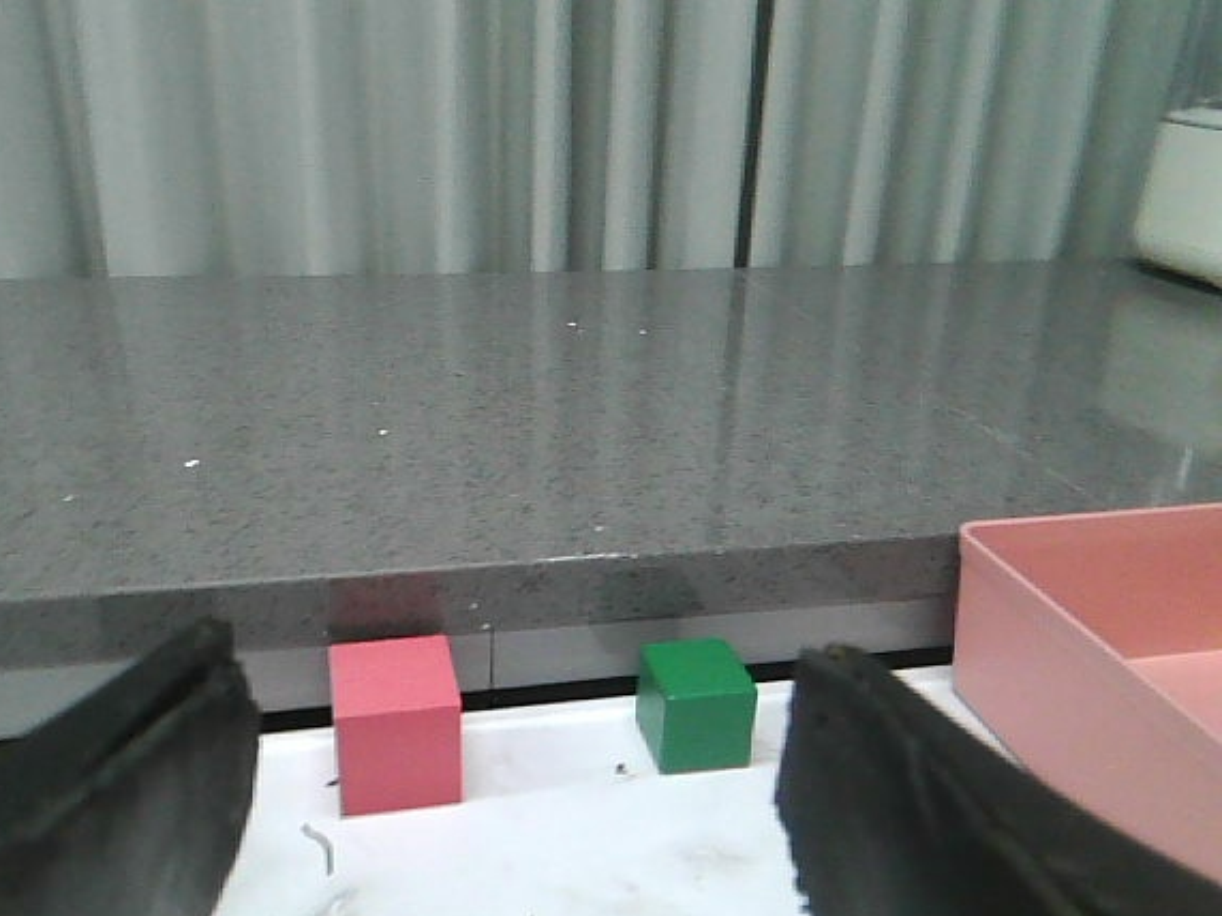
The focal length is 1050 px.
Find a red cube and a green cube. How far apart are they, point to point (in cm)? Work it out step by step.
Red cube: at (396, 694), depth ≈ 49.2 cm
Green cube: at (696, 692), depth ≈ 52.1 cm
Offset in the image plane ≈ 14.5 cm
Depth offset = 52.1 − 49.2 = 2.9 cm
Straight-line distance = √(offset in the image plane² + depth offset²) = √(14.5² + 2.9²) = 14.8 cm
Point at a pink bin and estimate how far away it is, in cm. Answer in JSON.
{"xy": [1143, 703], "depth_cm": 45.2}
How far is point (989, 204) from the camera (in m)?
1.208
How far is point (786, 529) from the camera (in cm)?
58.5
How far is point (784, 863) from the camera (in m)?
0.483
